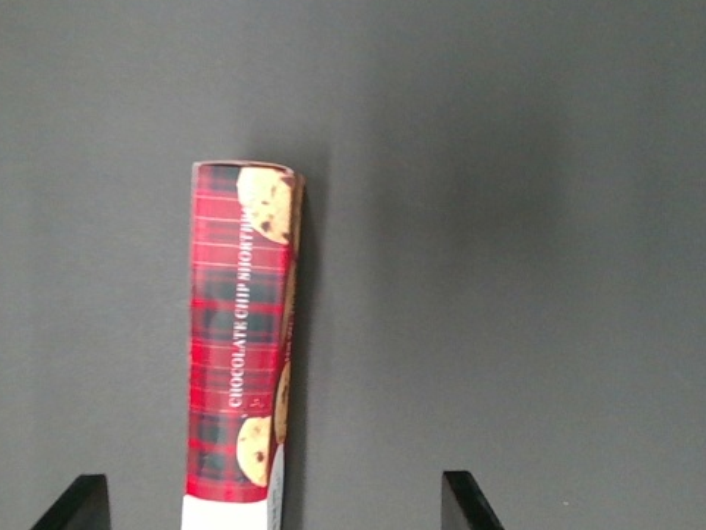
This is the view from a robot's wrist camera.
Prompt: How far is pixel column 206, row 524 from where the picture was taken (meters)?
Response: ~0.238 meters

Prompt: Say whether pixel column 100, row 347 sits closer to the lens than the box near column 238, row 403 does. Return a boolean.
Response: false

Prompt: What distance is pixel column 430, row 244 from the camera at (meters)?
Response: ~0.323 meters

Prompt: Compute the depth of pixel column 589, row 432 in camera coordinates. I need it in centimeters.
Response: ~34.3 centimeters

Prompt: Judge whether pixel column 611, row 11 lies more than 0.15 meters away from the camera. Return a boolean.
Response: true

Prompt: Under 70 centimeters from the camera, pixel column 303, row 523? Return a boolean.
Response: true

